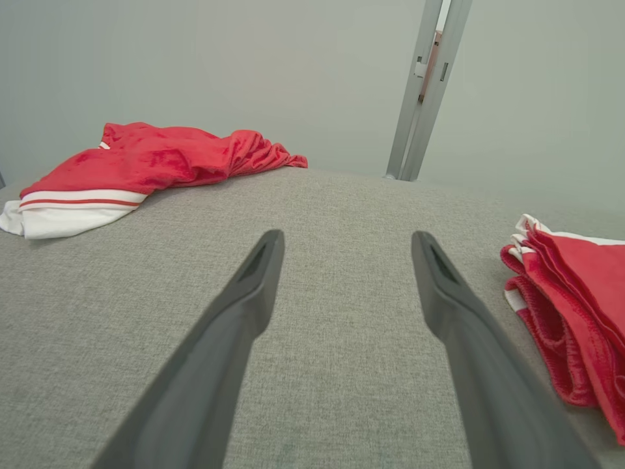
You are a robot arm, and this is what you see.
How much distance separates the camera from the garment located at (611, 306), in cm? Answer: 19.0 centimetres.
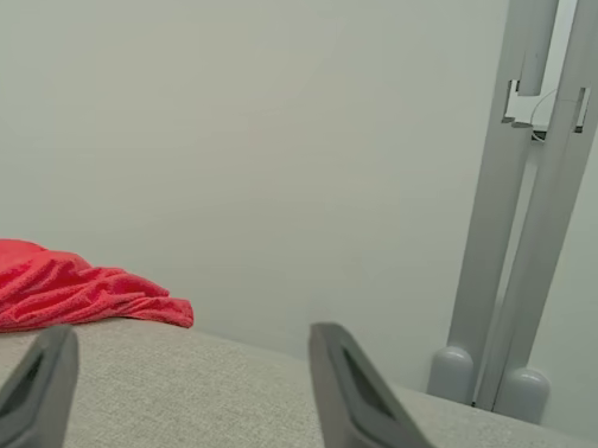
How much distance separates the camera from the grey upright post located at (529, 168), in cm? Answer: 57.4 centimetres.
